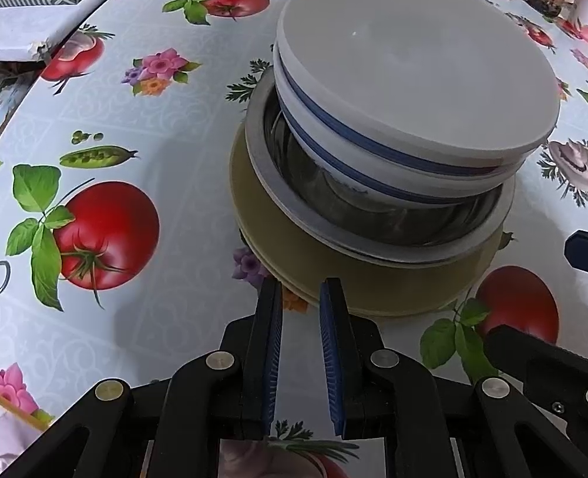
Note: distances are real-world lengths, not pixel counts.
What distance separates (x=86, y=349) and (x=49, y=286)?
4.3 centimetres

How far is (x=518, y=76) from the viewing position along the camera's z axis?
0.10 metres

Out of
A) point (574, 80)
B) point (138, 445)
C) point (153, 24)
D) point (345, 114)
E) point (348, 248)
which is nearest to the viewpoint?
point (138, 445)

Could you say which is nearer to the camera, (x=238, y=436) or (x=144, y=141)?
(x=238, y=436)

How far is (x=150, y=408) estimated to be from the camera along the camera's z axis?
0.07 m

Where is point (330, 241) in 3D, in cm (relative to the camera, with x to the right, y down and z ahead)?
(1.3, 0.1, 12.6)

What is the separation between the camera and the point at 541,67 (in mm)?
105

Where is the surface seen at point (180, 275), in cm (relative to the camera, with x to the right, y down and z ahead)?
(-5.8, 1.9, 17.7)

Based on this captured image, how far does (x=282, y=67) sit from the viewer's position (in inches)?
4.30

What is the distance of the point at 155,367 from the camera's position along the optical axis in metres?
0.15

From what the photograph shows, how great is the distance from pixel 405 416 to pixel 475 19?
0.15 m

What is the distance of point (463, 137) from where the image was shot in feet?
0.29

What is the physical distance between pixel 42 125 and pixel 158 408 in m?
0.24

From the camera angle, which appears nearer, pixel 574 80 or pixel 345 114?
pixel 345 114

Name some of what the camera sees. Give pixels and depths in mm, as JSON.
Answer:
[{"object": "steel bowl", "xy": [376, 216], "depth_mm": 145}, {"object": "table", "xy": [159, 133], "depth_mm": 212}]

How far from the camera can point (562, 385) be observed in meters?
0.08

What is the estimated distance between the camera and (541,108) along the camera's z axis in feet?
0.31
